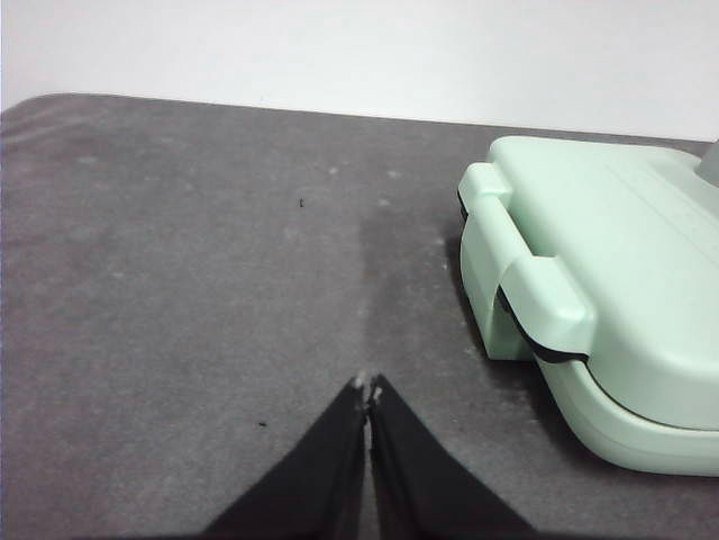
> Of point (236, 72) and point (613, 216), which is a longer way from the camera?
Point (236, 72) is the farther one.
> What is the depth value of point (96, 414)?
Somewhere near 24.7 centimeters.
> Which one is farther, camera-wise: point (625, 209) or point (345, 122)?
Looks like point (345, 122).
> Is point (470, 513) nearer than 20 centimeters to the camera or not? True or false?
True
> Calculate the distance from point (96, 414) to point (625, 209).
Around 29.9 centimeters.
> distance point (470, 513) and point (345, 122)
Somewhere around 62.8 centimeters.
